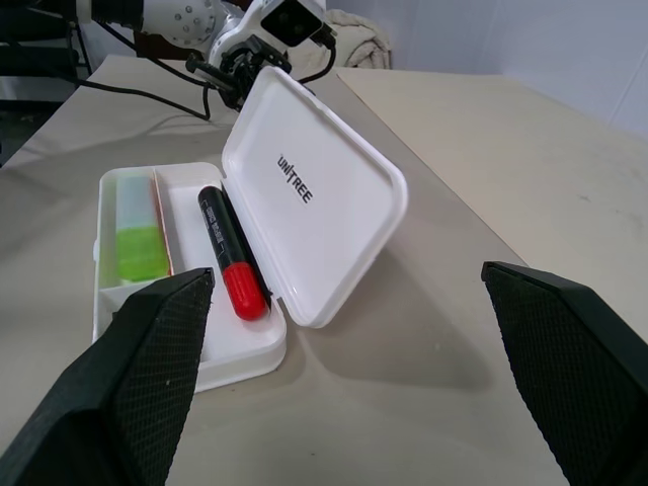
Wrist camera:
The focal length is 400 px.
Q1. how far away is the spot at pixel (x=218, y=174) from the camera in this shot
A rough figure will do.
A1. Maybe 34 centimetres.

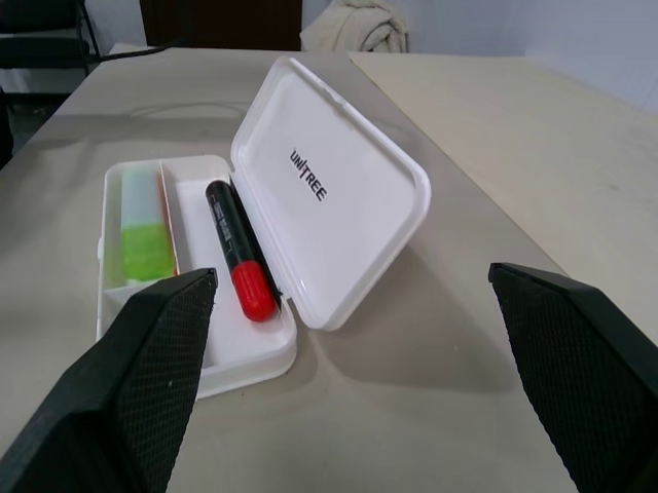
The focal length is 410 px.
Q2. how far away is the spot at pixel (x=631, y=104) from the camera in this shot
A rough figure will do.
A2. Maybe 62 centimetres.

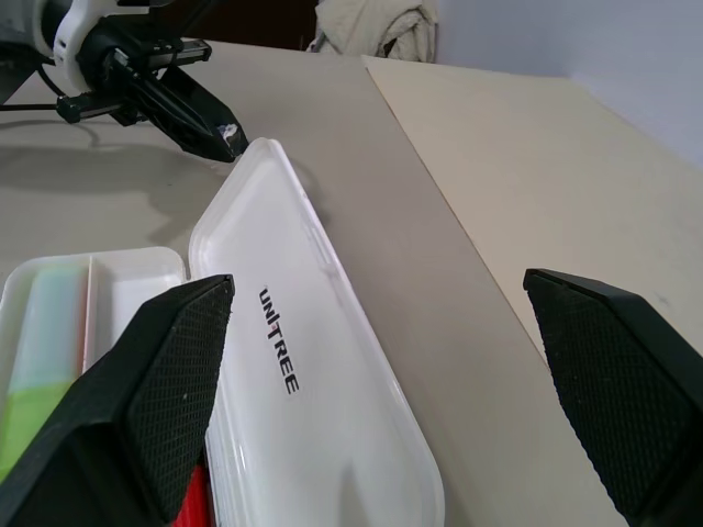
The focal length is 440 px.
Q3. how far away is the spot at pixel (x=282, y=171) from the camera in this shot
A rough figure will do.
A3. Maybe 22 centimetres.

